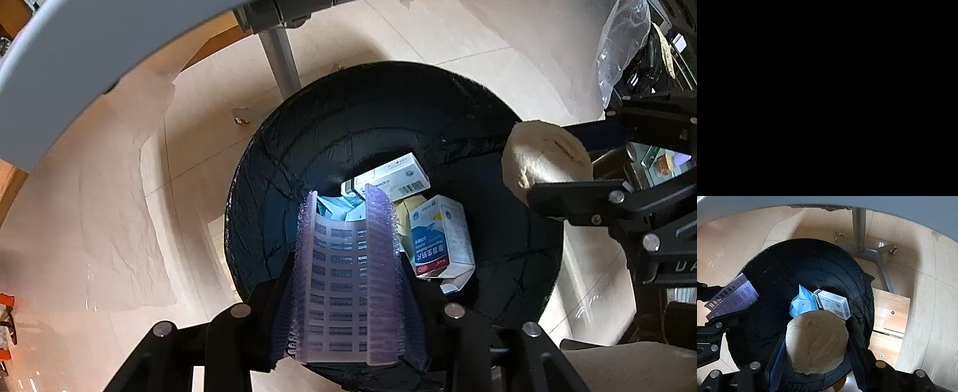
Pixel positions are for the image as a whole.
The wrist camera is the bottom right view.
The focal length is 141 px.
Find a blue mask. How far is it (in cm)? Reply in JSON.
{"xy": [802, 301], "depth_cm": 30.3}
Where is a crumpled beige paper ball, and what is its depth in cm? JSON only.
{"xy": [817, 343], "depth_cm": 10.1}
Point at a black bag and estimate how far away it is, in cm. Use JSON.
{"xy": [779, 278], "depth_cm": 28.0}
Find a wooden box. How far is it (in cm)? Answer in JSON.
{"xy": [891, 315], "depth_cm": 36.4}
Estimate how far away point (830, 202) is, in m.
0.061
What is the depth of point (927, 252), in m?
0.786
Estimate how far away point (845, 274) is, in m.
0.223
